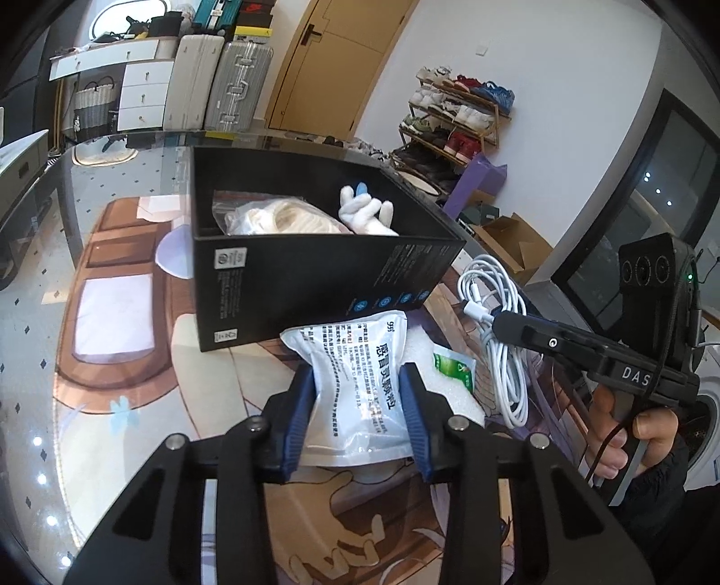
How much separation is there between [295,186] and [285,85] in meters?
2.416

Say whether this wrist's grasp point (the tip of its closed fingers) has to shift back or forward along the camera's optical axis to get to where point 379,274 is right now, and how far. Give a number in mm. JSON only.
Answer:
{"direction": "forward", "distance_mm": 36}

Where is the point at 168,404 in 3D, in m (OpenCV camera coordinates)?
(-0.094, 0.052, 0.106)

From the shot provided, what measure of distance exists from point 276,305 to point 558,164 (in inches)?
66.76

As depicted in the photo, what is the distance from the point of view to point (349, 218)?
0.748 ft

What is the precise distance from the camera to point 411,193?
0.224m

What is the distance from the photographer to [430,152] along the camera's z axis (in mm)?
1716

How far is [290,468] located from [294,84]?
264.3cm

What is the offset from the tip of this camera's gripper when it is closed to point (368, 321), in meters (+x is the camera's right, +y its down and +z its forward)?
(0.005, -0.023, 0.010)

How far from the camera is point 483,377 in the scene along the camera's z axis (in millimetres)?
208

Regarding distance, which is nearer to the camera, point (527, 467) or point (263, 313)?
point (527, 467)

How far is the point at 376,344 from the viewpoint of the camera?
131 millimetres

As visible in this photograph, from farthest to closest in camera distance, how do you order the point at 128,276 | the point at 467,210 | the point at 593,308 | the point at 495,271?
the point at 593,308
the point at 467,210
the point at 495,271
the point at 128,276

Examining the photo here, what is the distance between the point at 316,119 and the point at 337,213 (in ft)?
8.349

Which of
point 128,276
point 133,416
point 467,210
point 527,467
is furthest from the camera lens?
point 467,210

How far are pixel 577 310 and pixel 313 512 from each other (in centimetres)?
232.5

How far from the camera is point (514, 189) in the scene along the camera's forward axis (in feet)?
4.525

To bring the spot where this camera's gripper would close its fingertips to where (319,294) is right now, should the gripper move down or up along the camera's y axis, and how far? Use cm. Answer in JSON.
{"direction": "up", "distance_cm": 3.7}

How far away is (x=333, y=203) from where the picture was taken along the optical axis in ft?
0.814

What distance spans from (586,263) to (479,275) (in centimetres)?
217.3

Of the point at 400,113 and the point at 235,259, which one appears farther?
the point at 400,113

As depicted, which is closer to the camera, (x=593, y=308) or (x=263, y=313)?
(x=263, y=313)

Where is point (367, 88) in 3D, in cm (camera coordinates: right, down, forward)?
(8.9, -203.8, 211.0)

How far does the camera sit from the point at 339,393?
0.116 metres

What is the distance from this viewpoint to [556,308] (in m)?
1.608

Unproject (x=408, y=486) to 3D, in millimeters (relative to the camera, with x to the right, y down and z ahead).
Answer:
(28, 102, 124)

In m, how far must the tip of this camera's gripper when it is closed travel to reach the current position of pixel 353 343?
0.014
